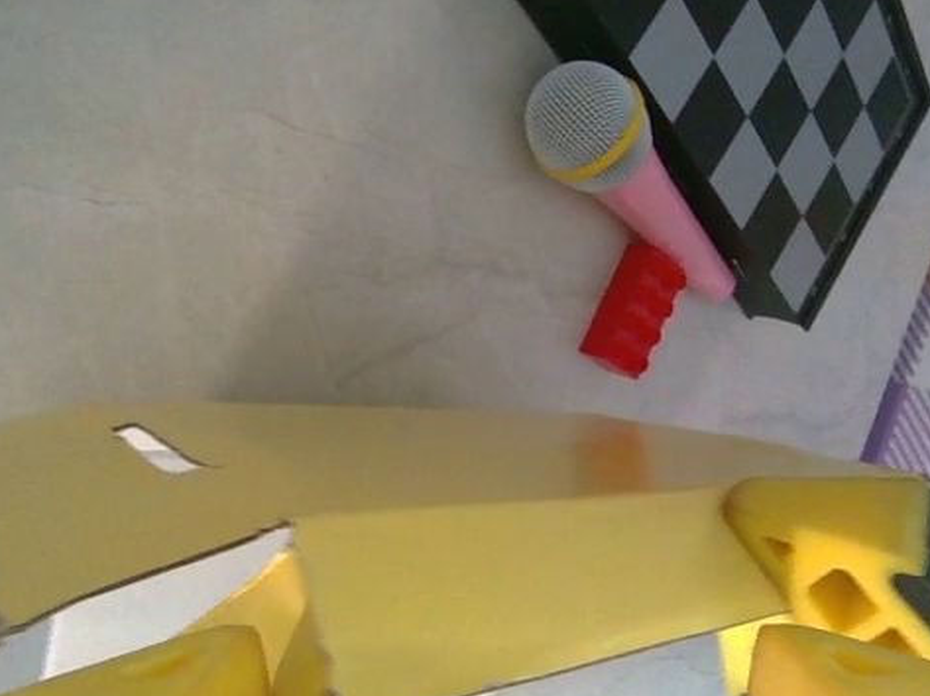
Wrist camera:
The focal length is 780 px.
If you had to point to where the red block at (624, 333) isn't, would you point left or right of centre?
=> Left
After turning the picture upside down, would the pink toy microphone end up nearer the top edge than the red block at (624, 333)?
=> No
